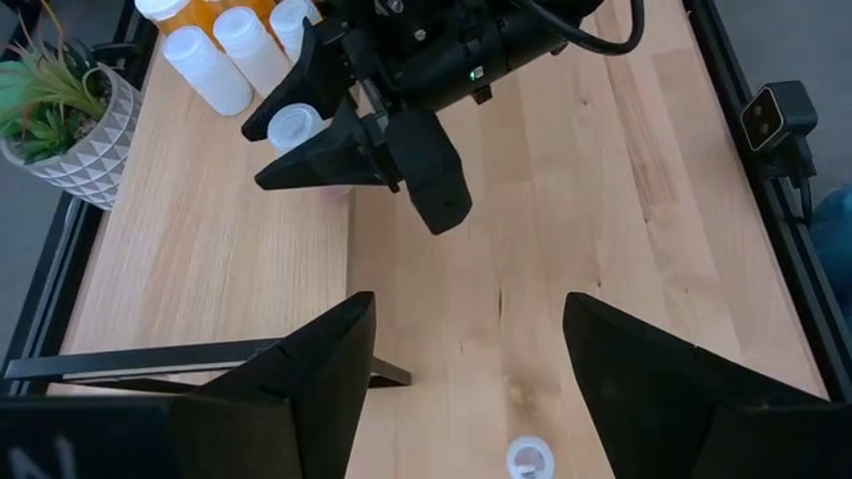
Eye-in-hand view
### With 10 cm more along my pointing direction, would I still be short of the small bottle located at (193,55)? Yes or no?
yes

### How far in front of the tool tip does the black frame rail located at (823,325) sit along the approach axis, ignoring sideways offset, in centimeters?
19.3 cm or so.

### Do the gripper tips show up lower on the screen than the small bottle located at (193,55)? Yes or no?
Yes.

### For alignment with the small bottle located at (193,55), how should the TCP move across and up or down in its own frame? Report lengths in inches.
Aligning the claw with the small bottle located at (193,55) in the gripper frame takes 6.9 in to the left and 3.0 in up.

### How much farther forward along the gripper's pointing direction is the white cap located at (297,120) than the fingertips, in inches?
About 6.4 in, forward only.

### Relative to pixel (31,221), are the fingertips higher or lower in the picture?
In the picture, the fingertips appear lower than pixel (31,221).

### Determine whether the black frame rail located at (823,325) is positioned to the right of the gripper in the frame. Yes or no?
yes

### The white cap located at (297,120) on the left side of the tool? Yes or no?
yes

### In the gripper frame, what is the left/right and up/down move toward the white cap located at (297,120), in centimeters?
Aligning the claw with the white cap located at (297,120) in the end effector's frame takes 8.7 cm to the left and 3.8 cm up.

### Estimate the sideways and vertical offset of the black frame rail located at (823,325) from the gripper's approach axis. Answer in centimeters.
Move the gripper 29.3 cm to the right and 11.6 cm down.

